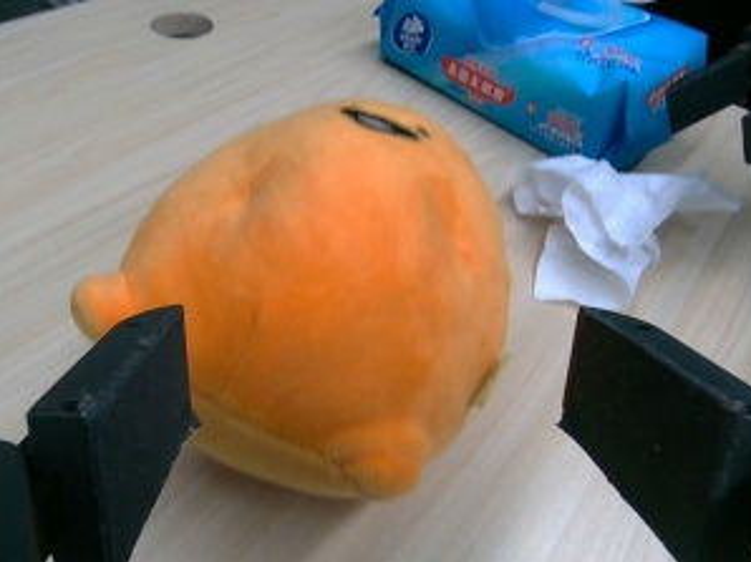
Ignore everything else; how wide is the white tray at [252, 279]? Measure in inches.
Not in the image
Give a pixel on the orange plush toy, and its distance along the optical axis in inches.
[313, 291], 5.3 inches
